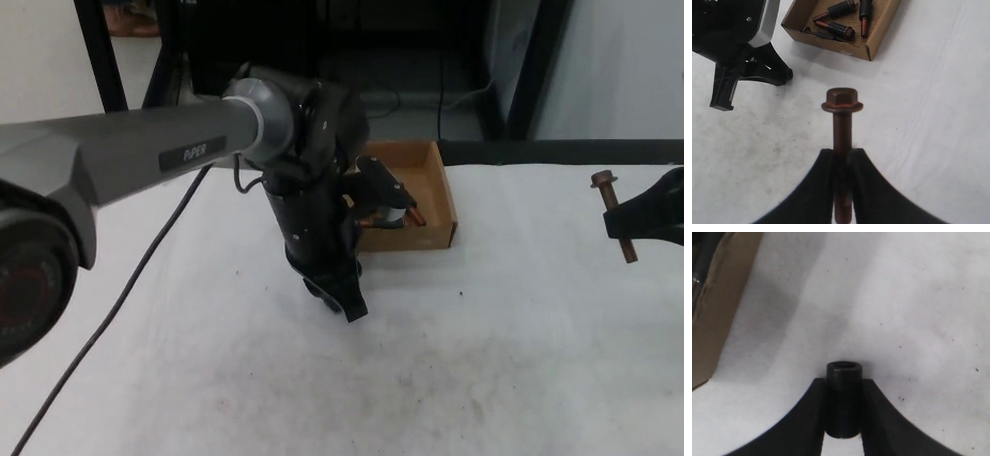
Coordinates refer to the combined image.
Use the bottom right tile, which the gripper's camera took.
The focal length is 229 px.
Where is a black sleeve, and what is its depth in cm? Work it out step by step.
Position in the image: (843, 405)
Edges: (843, 361), (843, 438)
Apparent size = 438 - 361 = 77 px
Real size ≈ 3.6 cm
Depth = focal length × real size / apparent size = 229 × 3.6 / 77 = 10.7 cm
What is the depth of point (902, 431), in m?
0.072
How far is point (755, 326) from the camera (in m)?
0.120
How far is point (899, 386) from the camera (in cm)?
12.5
